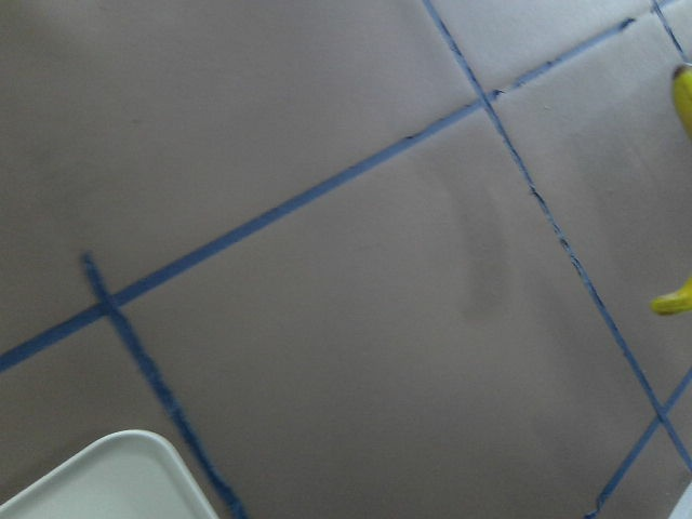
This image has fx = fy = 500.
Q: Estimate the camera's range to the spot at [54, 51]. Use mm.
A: 354 millimeters
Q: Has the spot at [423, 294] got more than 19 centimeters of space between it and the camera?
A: yep
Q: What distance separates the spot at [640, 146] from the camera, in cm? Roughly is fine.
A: 62 centimeters
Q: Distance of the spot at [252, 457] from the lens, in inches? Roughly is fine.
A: 14 inches
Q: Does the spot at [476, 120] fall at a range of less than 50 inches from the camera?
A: yep
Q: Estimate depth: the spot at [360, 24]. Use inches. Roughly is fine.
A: 19 inches
